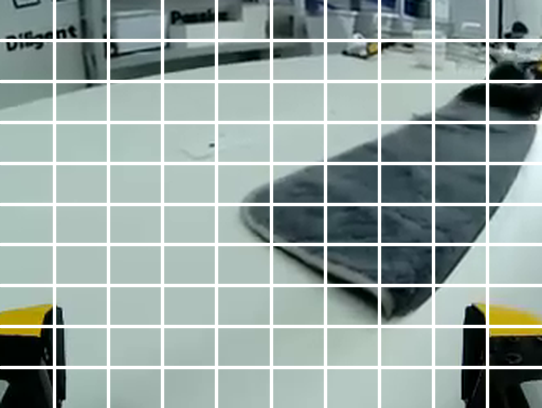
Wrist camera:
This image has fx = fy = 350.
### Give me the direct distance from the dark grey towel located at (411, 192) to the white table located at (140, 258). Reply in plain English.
approx 23.4 centimeters

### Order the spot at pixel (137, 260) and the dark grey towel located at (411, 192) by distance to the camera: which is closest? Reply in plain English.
Looks like the spot at pixel (137, 260).

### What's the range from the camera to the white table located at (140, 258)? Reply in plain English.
Roughly 23.2 centimeters from the viewpoint.

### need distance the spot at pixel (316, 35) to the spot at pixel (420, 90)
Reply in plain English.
About 189.1 centimeters.

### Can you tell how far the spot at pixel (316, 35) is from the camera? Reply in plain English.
Approximately 232.3 centimeters.

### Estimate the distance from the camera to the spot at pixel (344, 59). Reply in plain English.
Looks like 113.7 centimeters.

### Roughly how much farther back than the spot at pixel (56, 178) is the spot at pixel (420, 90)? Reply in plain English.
The spot at pixel (420, 90) is farther by 36.7 centimeters.

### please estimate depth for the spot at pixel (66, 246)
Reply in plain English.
It's about 23.8 centimeters away.

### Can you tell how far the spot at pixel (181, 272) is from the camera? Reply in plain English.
About 22.3 centimeters.

